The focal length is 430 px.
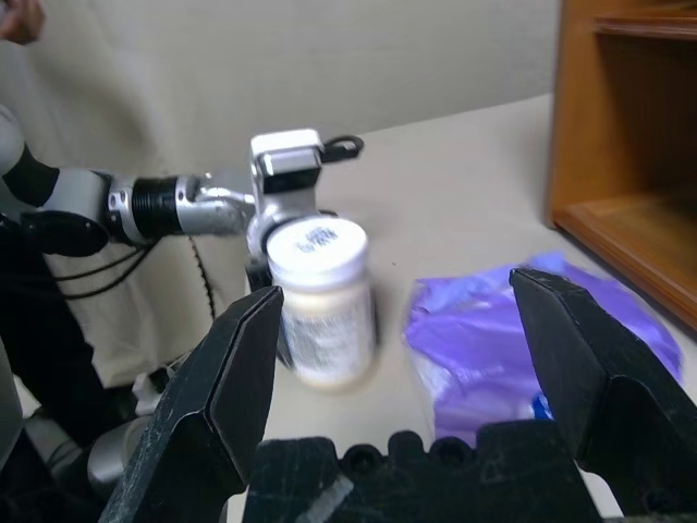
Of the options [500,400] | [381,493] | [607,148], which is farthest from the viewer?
[607,148]

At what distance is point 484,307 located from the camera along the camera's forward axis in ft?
0.725

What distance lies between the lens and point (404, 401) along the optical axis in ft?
0.819

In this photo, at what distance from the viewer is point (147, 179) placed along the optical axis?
0.366m

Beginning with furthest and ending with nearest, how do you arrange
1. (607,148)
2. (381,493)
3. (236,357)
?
(607,148)
(236,357)
(381,493)

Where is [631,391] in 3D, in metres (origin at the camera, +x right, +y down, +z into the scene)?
(0.044, 0.021, 0.066)

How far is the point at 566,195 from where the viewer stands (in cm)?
34.3

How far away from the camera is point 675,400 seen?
6.2cm

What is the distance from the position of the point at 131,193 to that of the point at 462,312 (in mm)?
286

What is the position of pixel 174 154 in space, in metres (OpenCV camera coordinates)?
(-0.341, -0.207, 0.843)

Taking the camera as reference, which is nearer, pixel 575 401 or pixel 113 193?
pixel 575 401

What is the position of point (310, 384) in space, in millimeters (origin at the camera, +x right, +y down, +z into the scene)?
(-22, 76, 259)

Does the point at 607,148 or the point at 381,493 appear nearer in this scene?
the point at 381,493

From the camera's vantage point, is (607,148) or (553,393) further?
(607,148)

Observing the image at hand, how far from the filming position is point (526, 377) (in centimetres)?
19.3

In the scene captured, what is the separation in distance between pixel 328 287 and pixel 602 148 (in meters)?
0.254

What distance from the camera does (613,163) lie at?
33.3 centimetres

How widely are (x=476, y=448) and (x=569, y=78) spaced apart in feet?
1.026

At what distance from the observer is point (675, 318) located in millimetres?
263

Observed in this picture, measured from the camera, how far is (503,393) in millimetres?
192

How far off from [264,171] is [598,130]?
249 mm

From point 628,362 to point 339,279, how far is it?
155 millimetres

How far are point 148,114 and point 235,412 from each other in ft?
2.878
